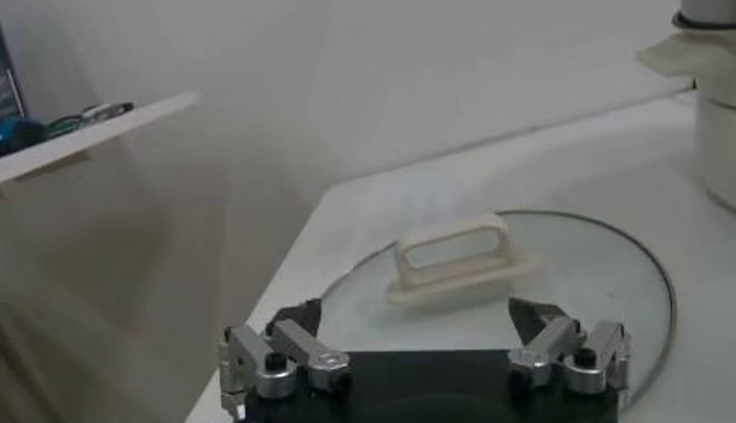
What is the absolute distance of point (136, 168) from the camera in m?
0.81

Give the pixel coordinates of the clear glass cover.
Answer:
(614, 266)

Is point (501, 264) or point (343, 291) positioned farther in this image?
point (343, 291)

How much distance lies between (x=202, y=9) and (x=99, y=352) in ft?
2.46

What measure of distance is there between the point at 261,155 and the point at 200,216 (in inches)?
6.70

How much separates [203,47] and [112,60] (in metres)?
0.15

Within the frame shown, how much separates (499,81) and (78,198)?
756mm

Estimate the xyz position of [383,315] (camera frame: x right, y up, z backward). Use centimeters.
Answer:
(1.3, -8.5, -38.6)

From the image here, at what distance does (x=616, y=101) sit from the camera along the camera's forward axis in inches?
25.62

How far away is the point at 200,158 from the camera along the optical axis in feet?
2.58

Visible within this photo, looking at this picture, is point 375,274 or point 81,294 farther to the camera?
point 81,294

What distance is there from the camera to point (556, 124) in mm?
676

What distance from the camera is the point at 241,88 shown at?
726 millimetres

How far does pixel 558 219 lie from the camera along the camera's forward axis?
43.2 centimetres

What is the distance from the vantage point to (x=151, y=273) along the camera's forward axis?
904 millimetres

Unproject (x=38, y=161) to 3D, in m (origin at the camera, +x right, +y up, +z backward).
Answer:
(-0.277, 0.043, -0.403)

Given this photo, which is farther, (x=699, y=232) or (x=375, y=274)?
(x=375, y=274)

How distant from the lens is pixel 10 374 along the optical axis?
3.549ft
